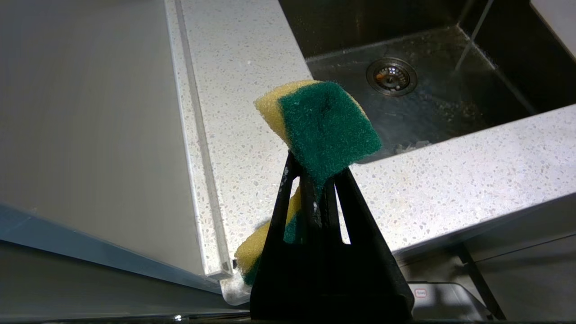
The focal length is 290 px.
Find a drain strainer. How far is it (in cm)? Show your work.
Location: (390, 74)
Opposite edges: (366, 76), (416, 76)
Size in the image = 416 - 366 = 50 px
True size ~ 11.3 cm
Depth = focal length * true size / size in the image = 290 * 11.3 / 50 = 65.5 cm
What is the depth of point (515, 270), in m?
0.825
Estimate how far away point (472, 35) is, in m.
0.687
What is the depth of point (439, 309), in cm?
79.3
